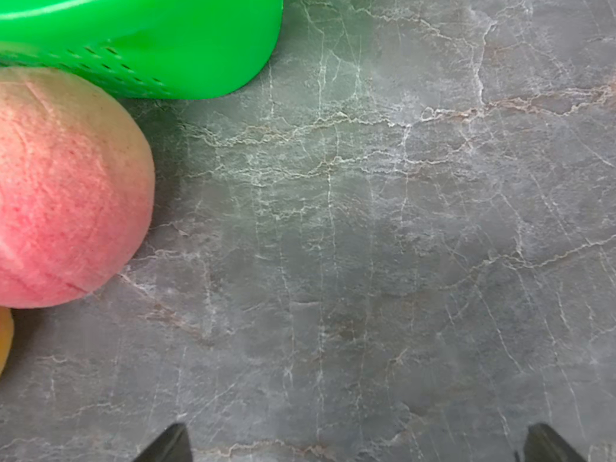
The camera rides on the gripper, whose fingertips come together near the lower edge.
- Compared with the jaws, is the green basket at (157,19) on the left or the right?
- Left.
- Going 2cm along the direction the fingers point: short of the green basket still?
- Yep.
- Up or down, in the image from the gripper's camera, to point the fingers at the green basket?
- Up.
